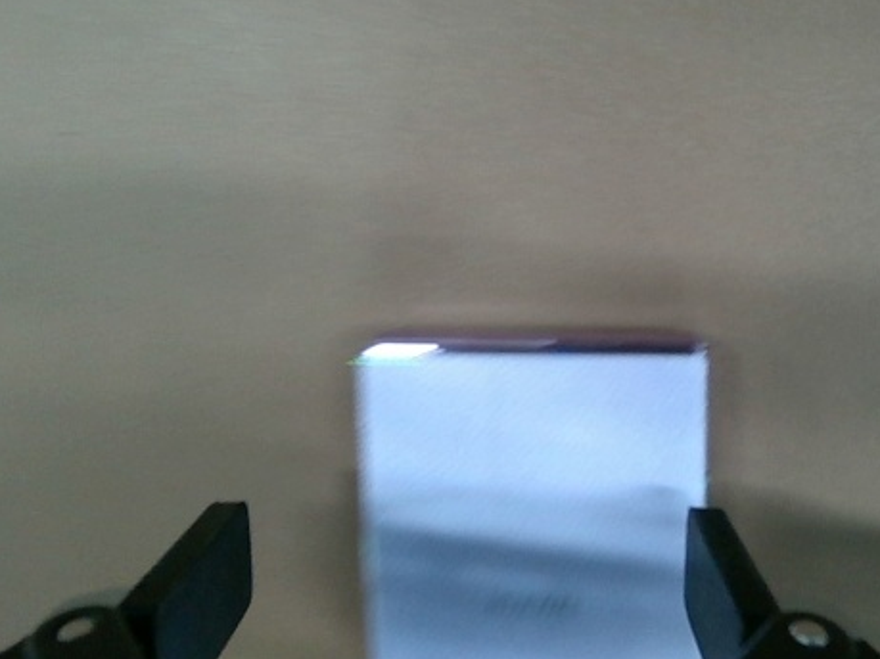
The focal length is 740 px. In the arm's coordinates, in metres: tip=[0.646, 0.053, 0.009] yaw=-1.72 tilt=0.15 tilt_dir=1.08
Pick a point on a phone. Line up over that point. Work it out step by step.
Phone: at (533, 464)
Where the gripper would land: (478, 518)
Error right in the picture ≈ 0.013 m
Error up in the picture ≈ 0.012 m
Picture right, in the arm's axes = (cos(yaw), sin(yaw)) = (cos(-1.72), sin(-1.72)) = (-0.149, -0.989)
Picture up, in the arm's axes = (-sin(yaw), cos(yaw)) = (0.989, -0.149)
Move = error right * picture right + error up * picture up = 0.013 * (-0.149, -0.989) + 0.012 * (0.989, -0.149) = (0.010, -0.015) m
New position = tip + move = (0.646, 0.053) + (0.010, -0.015) = (0.656, 0.038) m
Length of the move = sqrt(0.010^2 + (-0.015)^2) = 0.018 m
Lined up already (within 0.02 m)? 0.018 < 0.02, so yes
